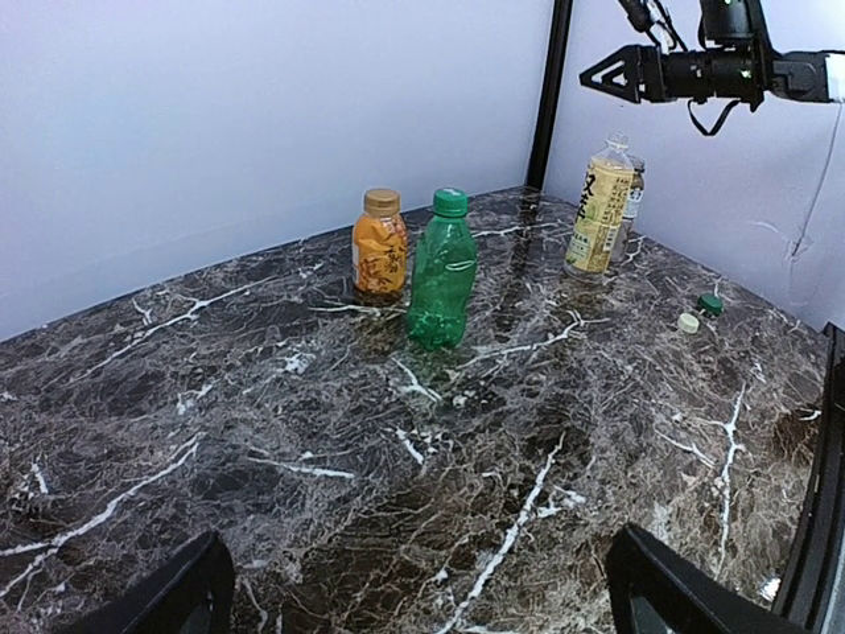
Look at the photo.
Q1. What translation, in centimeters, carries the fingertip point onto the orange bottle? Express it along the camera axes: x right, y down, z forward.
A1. (-3.8, -14.7, 40.1)

